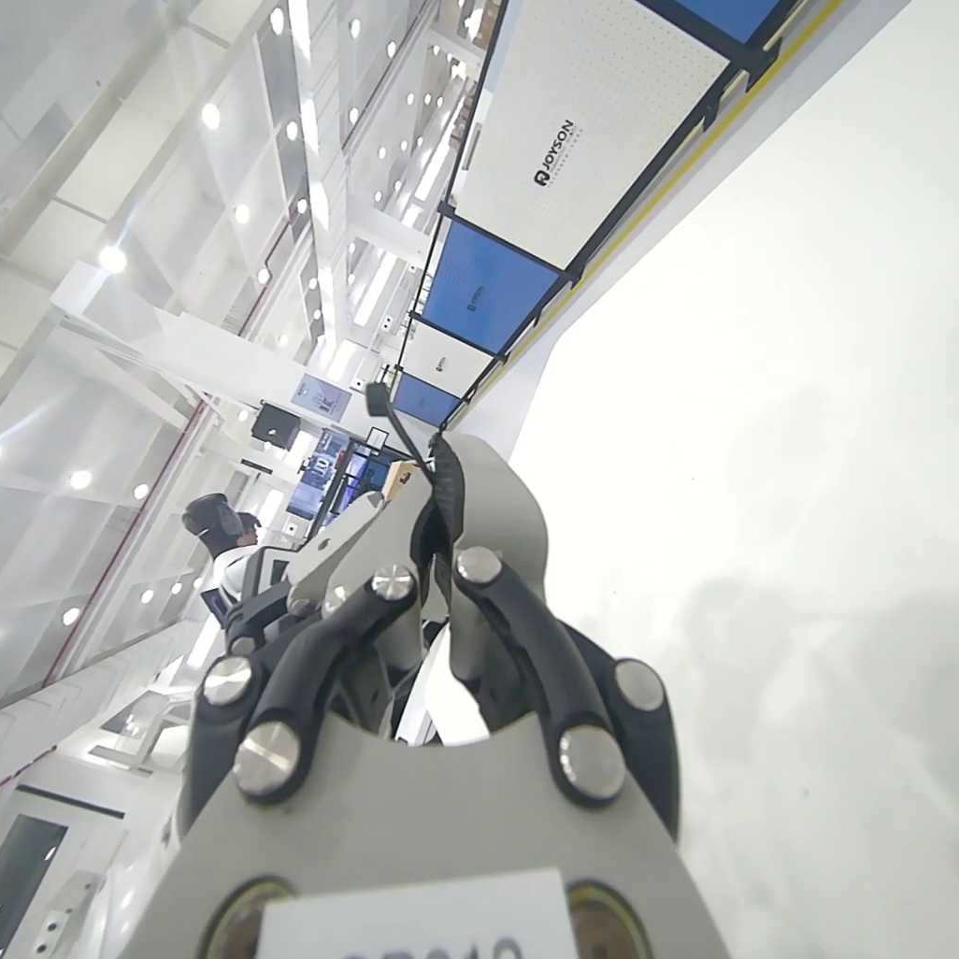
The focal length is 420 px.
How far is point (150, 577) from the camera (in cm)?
555.6
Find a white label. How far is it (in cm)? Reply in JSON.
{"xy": [501, 930], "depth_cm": 4.7}
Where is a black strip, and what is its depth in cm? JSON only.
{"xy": [40, 793], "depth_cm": 440.8}
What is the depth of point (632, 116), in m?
2.004
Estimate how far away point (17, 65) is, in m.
2.583
